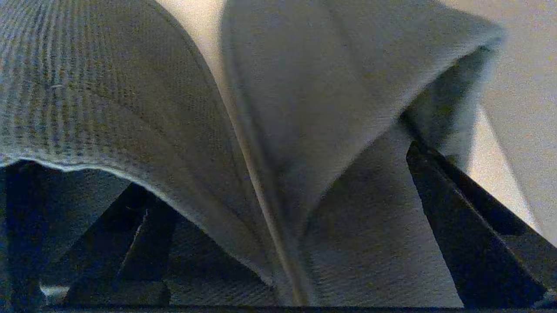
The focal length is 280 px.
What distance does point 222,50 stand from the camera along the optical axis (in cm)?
14.9

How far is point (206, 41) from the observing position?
0.149 meters

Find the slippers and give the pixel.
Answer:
(243, 130)
